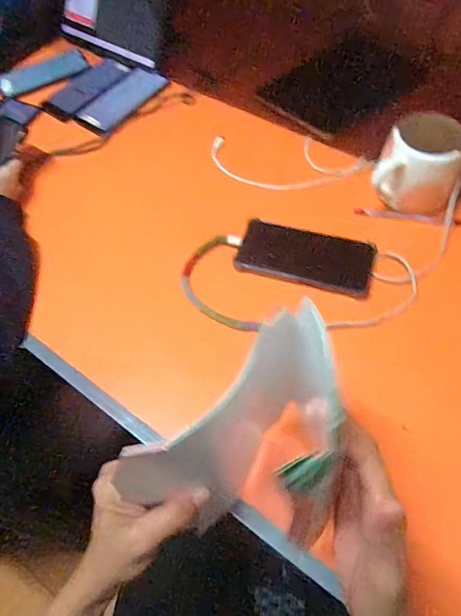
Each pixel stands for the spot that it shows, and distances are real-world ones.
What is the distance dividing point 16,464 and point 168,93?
60.8 cm

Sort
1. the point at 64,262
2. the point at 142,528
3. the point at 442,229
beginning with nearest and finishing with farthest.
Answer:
the point at 142,528
the point at 442,229
the point at 64,262

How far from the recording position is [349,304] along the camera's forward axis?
0.539m

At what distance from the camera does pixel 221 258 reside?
1.841 ft

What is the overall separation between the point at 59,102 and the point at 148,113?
0.156 m

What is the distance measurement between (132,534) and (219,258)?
1.112ft

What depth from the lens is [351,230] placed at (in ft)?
1.935

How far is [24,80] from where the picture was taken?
2.664 ft

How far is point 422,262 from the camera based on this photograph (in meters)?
0.551

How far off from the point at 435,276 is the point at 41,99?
0.682 meters

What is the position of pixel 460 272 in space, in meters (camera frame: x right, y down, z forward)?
(0.276, -0.044, 0.536)

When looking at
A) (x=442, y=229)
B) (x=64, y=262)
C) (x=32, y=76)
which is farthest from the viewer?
(x=32, y=76)

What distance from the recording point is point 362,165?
2.071ft

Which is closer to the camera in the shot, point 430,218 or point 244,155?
point 430,218

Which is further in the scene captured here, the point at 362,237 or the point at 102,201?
the point at 102,201

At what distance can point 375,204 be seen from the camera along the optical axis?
59.6 cm

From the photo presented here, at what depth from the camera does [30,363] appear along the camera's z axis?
1.696 ft

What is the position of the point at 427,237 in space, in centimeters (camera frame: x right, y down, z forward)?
(25.0, -9.1, 56.4)

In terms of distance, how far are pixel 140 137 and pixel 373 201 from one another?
1.230 ft

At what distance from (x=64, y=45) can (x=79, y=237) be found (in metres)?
0.421

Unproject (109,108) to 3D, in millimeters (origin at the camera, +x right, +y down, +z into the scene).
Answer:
(-203, -337, 742)

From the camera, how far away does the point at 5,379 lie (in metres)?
0.503

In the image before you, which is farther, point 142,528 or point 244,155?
point 244,155
